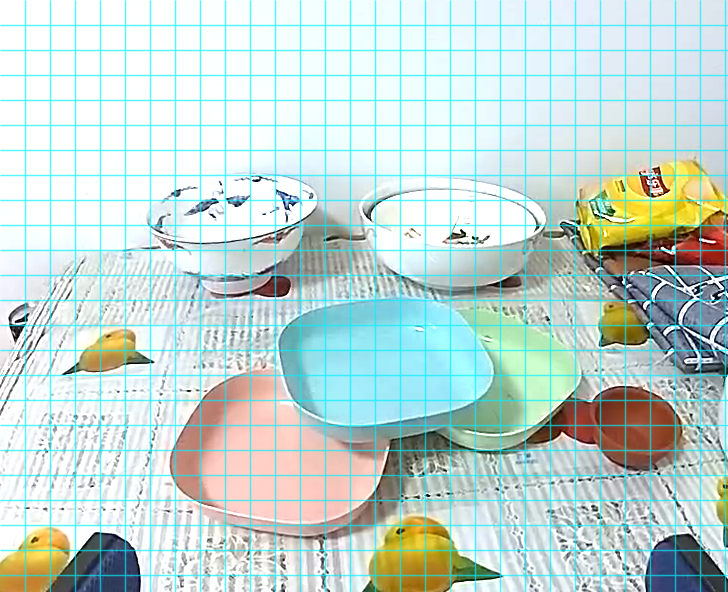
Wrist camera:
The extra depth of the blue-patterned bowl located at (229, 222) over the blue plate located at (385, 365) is 9 in.
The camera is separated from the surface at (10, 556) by 13 in.
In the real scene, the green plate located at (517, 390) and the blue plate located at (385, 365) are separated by 4 in, point to point.
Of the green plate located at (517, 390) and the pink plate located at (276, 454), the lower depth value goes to the pink plate.
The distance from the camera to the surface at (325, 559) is 13 in.
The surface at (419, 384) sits 17 in from the camera.
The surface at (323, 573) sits 13 in from the camera.
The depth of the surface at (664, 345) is 20 in.
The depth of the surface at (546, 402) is 18 in.
